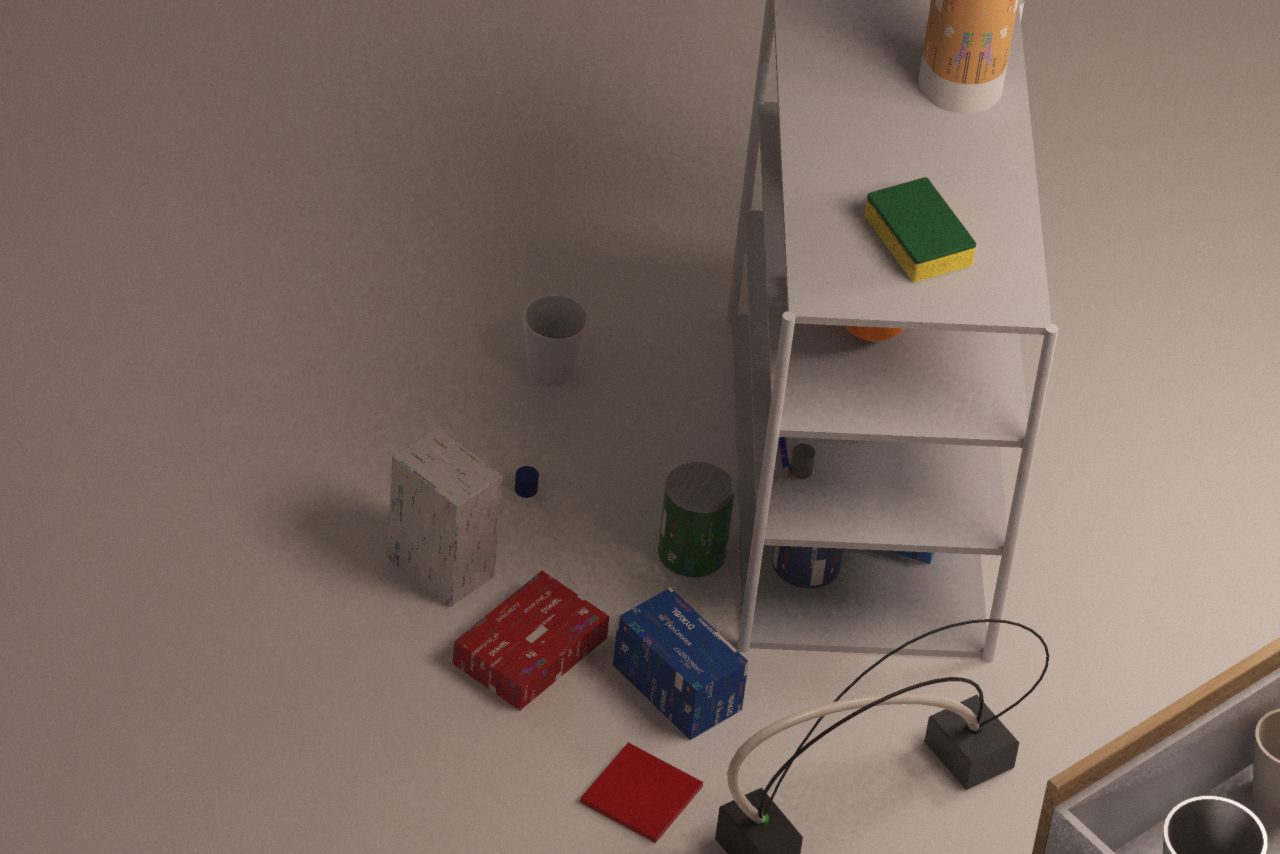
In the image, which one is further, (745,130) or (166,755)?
(745,130)

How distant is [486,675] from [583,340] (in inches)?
18.72

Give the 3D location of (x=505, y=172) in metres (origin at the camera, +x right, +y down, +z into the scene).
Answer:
(-0.156, -0.296, 5.513)

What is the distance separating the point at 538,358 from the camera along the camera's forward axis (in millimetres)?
5242

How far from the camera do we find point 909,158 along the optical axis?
4.847 metres

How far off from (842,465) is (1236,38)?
1079 mm

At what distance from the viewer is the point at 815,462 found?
498.5 centimetres

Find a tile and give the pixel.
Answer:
[641,792]

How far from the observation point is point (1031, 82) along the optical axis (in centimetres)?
569.5

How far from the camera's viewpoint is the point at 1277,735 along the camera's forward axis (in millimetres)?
4254

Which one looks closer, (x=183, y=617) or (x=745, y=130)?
(x=183, y=617)

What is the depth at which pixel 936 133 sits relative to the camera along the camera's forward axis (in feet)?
16.000

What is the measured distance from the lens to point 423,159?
5518 millimetres

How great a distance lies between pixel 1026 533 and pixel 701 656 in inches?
18.21

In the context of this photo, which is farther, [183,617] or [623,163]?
[623,163]

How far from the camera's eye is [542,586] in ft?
16.448

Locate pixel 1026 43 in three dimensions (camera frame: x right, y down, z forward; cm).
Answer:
(46.8, -46.5, 574.5)

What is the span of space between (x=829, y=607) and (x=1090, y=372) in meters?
0.495
